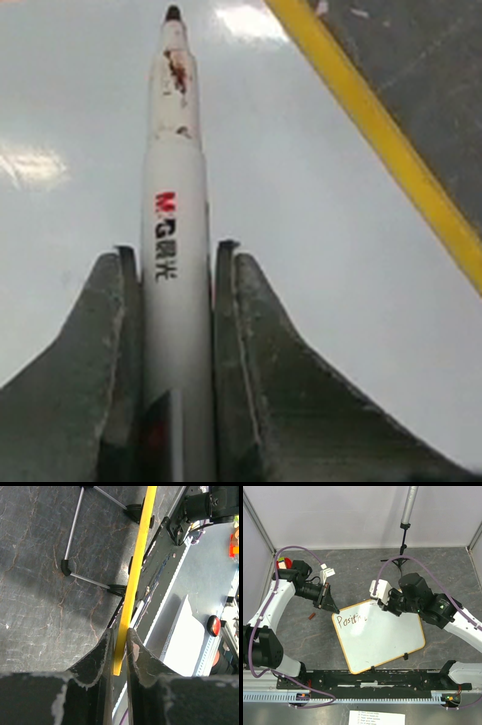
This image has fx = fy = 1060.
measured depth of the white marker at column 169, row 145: 0.156 metres.
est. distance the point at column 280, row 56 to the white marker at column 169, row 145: 0.069 metres.
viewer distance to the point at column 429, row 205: 0.224 metres.
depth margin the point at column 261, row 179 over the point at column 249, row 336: 0.123 metres.
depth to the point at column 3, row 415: 0.089 metres.
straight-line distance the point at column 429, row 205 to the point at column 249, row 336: 0.124 metres.
